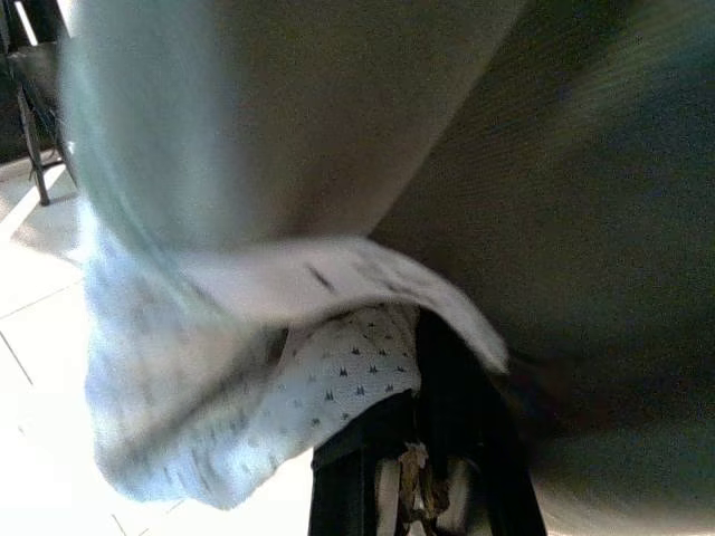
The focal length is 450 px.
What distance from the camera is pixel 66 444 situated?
0.777 m

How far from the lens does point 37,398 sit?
831mm

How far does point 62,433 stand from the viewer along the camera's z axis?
2.587ft

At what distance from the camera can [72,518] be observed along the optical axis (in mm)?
717

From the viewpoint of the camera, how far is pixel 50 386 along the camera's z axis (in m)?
0.838

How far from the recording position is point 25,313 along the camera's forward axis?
3.070 ft

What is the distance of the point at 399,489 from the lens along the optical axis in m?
0.065
